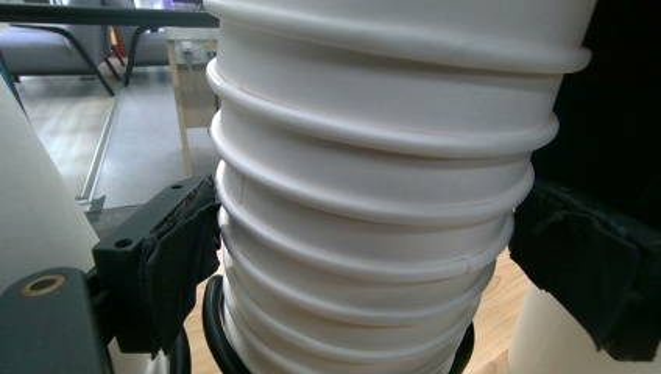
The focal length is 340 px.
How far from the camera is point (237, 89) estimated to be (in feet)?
0.186

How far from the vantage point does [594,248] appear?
7.3 centimetres

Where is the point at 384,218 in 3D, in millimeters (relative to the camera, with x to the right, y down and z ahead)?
(9, 5, 54)

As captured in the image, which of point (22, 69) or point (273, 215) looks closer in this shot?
point (273, 215)

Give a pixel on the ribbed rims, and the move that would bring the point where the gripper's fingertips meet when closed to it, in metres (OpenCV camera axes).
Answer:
(374, 234), offset (-0.002, 0.001, -0.056)

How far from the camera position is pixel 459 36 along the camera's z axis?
43mm

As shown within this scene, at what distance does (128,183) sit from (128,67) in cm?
183.6

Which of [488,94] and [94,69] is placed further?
[94,69]

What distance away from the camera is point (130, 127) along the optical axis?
2194mm

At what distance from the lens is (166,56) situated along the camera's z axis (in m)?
2.955

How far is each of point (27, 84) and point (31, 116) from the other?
0.823 m

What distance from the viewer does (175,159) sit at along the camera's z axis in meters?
1.870

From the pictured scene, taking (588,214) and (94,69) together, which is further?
(94,69)

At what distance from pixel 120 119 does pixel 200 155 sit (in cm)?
93.6

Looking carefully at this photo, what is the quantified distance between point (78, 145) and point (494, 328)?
2307 mm

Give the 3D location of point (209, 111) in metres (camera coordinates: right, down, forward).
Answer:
(-0.502, -0.315, 1.406)

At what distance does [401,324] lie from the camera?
0.221 feet

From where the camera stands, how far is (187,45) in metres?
1.251
